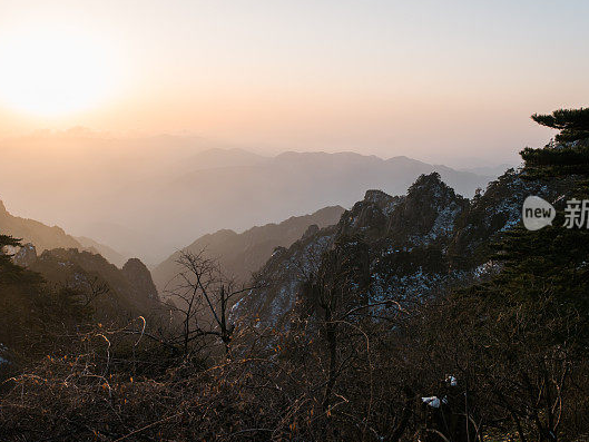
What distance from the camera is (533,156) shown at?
762cm

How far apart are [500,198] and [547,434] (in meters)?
46.7

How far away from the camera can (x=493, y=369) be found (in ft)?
34.4

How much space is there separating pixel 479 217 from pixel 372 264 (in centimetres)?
1431

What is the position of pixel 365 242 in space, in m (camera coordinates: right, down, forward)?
(10.80, 3.13, 61.47)

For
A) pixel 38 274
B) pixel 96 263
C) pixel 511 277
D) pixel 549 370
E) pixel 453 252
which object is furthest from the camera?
pixel 96 263

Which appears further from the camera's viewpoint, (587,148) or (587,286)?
(587,286)

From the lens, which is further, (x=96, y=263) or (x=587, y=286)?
(x=96, y=263)

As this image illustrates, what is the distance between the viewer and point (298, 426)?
539 centimetres

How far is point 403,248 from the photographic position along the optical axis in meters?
52.6

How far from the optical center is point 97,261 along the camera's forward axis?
78368 millimetres

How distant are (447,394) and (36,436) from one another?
7911 mm

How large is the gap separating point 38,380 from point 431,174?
6765 centimetres

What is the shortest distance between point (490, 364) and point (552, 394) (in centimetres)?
286

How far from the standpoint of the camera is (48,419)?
17.6 ft

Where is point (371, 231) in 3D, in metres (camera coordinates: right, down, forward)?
(13.91, 1.77, 73.47)

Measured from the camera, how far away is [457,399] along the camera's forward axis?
31.6 feet

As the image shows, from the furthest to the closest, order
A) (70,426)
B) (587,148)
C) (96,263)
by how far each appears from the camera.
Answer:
(96,263), (587,148), (70,426)

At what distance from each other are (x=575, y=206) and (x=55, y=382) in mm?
10579

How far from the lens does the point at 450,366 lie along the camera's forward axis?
12.1m

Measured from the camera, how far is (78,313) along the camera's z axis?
25683 mm

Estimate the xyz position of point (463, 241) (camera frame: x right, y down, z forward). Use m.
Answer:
(20.46, 2.41, 48.86)

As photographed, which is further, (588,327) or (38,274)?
(38,274)
